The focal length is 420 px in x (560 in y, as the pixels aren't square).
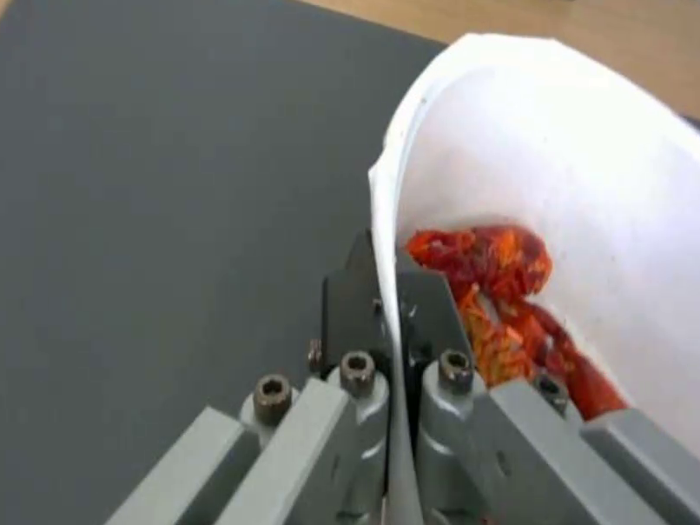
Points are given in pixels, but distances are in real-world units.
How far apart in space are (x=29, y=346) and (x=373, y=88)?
9.54 inches

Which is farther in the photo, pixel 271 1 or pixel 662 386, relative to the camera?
pixel 271 1

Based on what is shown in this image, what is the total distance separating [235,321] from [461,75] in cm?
13.1

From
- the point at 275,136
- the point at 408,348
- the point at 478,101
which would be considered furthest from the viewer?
the point at 275,136

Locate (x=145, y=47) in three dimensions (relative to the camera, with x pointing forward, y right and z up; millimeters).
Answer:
(282, -139, 110)

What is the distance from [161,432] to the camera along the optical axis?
0.17m

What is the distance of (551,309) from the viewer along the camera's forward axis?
0.730 ft

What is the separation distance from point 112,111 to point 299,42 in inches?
5.47

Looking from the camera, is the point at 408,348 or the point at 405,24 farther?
the point at 405,24

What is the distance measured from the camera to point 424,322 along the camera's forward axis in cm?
11.5

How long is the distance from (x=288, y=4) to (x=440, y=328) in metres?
0.29

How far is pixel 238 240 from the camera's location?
0.741ft

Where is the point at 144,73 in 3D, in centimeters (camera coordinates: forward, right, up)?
(27.0, -13.4, 9.2)

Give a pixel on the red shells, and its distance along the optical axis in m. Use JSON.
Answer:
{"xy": [500, 298], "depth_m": 0.205}

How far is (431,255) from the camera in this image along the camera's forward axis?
200 millimetres

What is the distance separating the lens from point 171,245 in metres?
0.22

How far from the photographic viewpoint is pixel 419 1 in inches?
15.72

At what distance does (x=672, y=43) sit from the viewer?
491mm
